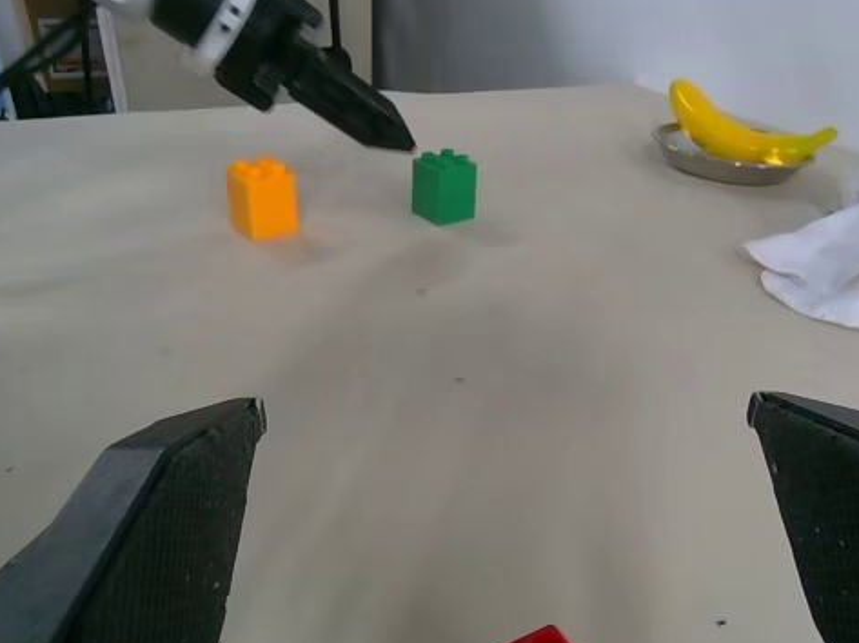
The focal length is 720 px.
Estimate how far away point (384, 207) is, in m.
0.496
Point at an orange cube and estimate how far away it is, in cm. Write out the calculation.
Position in the image: (260, 189)
Edges: (259, 161), (268, 238)
Size in the image = √((268 − 259)² + (238 − 161)²) = 78 px
Actual size ≈ 4.6 cm
Depth = focal length × actual size / size in the image = 720 × 4.6 / 78 = 42.5 cm
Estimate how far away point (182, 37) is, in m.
0.352
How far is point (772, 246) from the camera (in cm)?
45.5
